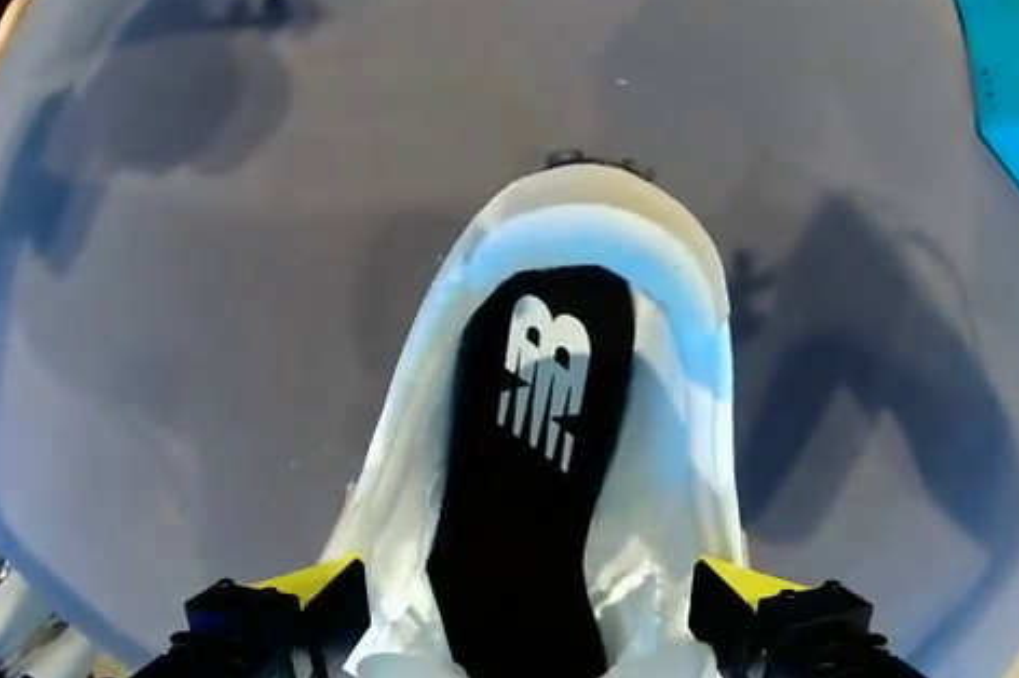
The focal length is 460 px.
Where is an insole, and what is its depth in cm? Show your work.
Position in the image: (540, 381)
Opposite edges: (448, 479), (599, 492)
Size in the image = √((599 - 448)² + (492 - 479)²) = 152 px
True size ≈ 5.3 cm
Depth = focal length · true size / size in the image = 460 · 5.3 / 152 = 16.0 cm
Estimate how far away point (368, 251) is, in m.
0.180
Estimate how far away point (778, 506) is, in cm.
21.3
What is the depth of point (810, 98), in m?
0.169
